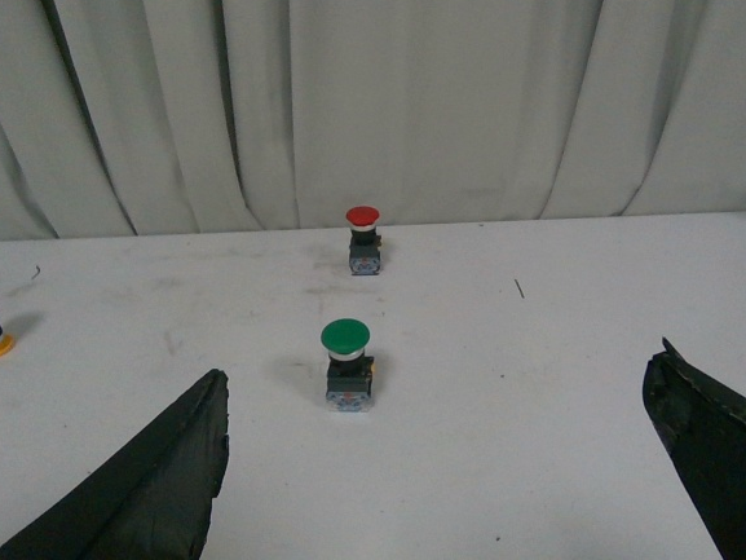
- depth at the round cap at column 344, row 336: 15.8 in.
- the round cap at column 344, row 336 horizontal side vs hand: Left.
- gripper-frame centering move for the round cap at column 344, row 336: Left 1.3 in; down 7.3 in.
